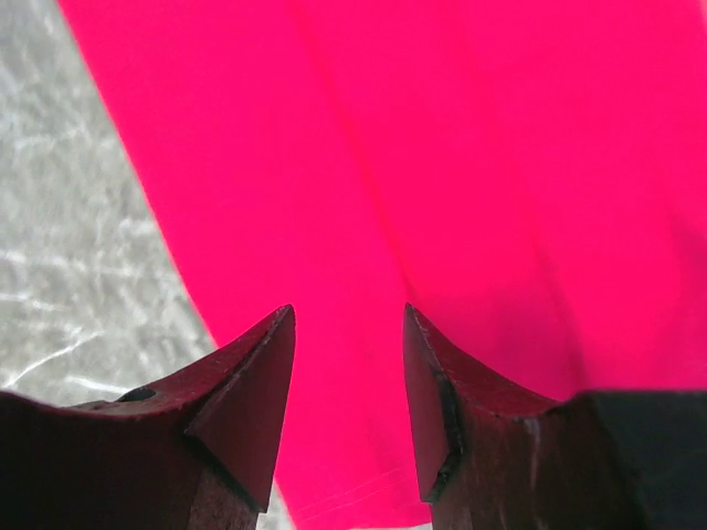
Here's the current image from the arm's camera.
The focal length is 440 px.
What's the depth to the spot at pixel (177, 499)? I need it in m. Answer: 0.063
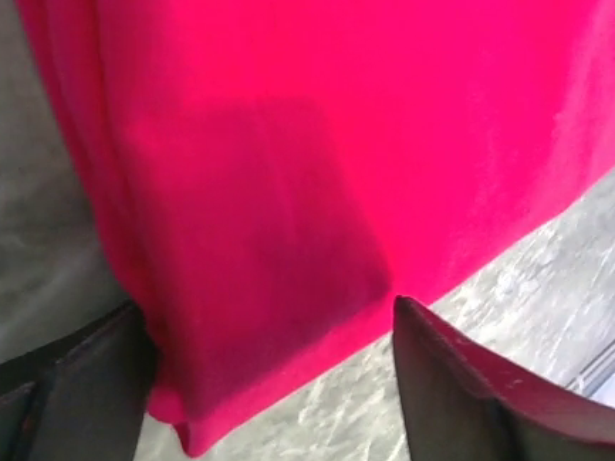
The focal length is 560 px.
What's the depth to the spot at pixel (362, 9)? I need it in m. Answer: 0.139
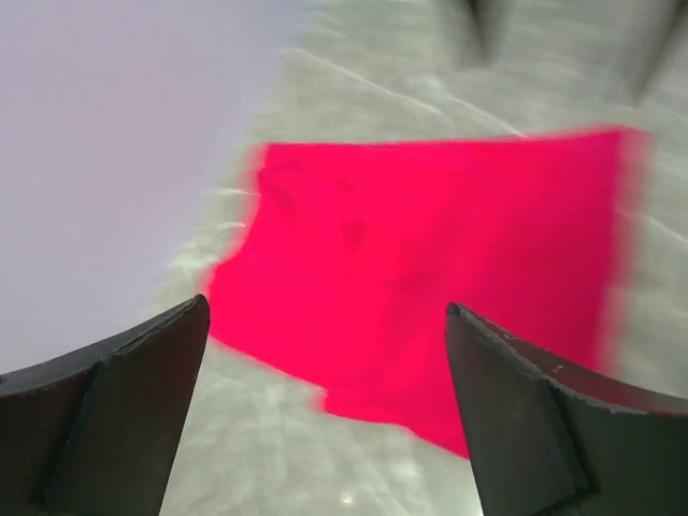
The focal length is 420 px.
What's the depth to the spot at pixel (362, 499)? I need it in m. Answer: 0.341
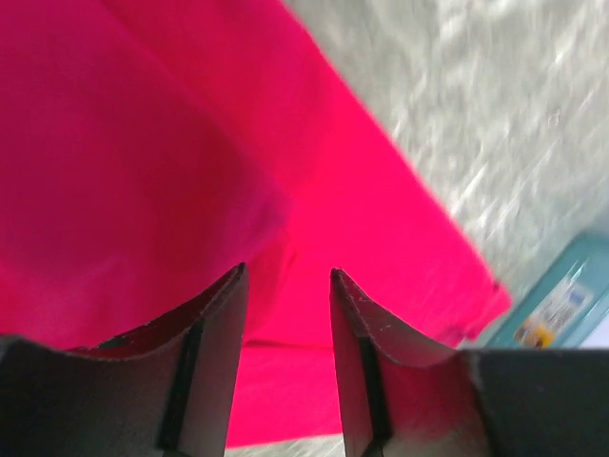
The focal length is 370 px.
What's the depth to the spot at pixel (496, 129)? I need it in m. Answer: 0.288
